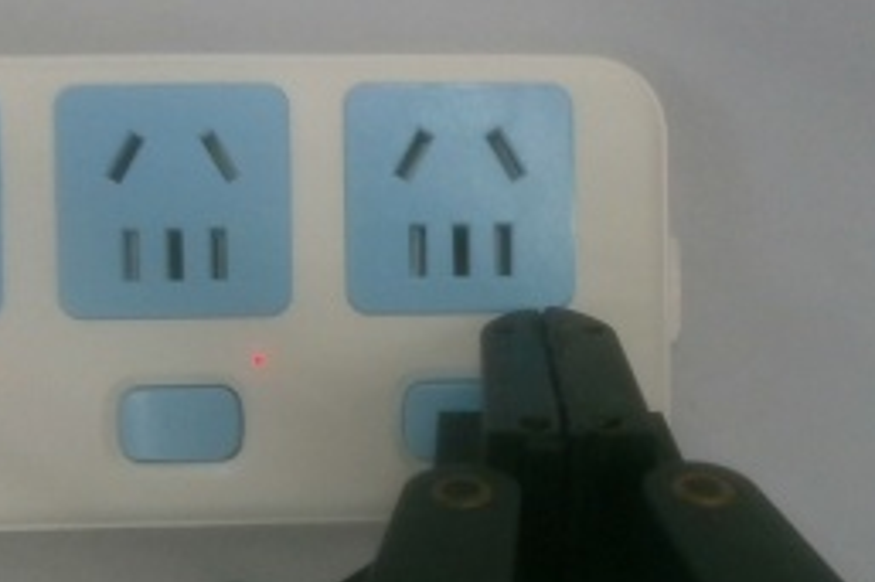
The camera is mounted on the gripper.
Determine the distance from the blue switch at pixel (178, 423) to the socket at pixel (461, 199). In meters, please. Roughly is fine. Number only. 0.05
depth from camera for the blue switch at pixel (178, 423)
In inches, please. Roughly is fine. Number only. 4
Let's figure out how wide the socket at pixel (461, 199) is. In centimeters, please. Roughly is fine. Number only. 3
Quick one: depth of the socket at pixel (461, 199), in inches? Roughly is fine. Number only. 4
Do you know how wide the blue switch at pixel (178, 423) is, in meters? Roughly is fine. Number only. 0.01
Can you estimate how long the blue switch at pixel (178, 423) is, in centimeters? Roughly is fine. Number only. 2
